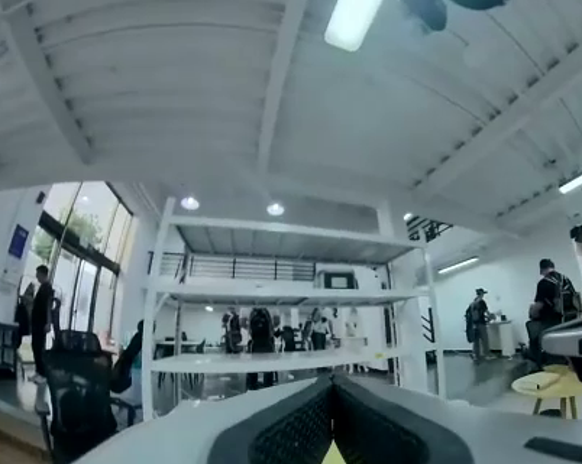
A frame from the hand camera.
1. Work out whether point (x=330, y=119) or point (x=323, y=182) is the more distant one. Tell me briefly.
Given point (x=330, y=119) and point (x=323, y=182), the farther one from the lens is point (x=323, y=182).
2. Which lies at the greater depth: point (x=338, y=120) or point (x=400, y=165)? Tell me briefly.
Of point (x=338, y=120) and point (x=400, y=165), the one with the larger depth is point (x=400, y=165).
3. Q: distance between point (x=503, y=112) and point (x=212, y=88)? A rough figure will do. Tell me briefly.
Point (x=212, y=88) lies at a distance from point (x=503, y=112) of about 2.4 m.
